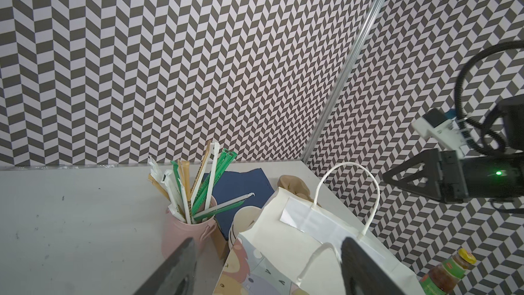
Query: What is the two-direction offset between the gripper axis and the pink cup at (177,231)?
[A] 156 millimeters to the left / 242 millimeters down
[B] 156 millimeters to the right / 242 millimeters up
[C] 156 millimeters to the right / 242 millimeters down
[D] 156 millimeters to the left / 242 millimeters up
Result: A
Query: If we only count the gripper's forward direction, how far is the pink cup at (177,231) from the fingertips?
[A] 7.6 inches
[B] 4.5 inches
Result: A
